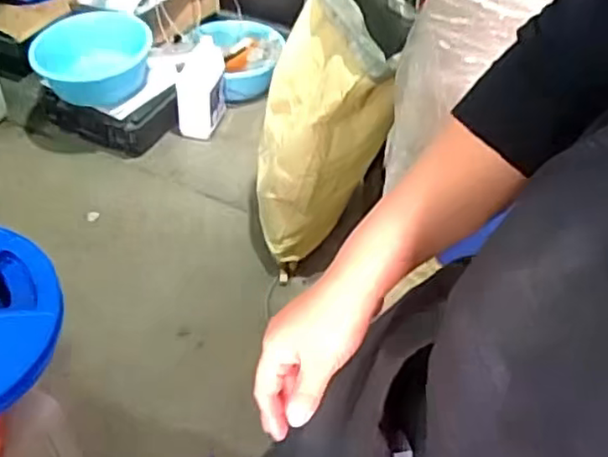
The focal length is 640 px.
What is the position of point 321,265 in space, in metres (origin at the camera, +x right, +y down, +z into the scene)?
(0.038, 0.092, 1.613)

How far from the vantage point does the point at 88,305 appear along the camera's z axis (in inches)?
59.80

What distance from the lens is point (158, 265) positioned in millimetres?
1645

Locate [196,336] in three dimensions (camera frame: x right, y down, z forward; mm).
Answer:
(-259, 258, 1508)

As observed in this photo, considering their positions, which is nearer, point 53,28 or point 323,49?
point 323,49

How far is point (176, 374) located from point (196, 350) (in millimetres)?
80

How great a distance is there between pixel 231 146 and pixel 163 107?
0.23 m

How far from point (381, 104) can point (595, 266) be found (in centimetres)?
121.2

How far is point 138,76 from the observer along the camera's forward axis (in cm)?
180.2

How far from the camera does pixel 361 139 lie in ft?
4.74

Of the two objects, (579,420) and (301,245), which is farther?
(301,245)

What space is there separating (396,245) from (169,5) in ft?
5.81

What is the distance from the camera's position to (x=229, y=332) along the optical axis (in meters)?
1.53

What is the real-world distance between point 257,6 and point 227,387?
4.544ft

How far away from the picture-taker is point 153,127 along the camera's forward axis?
1876 millimetres

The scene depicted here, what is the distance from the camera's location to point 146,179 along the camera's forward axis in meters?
1.77

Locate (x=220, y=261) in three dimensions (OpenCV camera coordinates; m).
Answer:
(-0.222, 0.088, 1.679)

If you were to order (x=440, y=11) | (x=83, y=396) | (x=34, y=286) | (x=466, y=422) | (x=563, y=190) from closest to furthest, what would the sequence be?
(x=563, y=190)
(x=466, y=422)
(x=34, y=286)
(x=440, y=11)
(x=83, y=396)

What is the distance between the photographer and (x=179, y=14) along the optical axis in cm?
202.0

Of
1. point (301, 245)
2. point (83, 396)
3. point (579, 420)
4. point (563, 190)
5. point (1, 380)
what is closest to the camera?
point (579, 420)

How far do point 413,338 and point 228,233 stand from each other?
1313 millimetres

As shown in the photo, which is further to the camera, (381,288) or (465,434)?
(381,288)

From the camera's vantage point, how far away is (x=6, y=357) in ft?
2.46
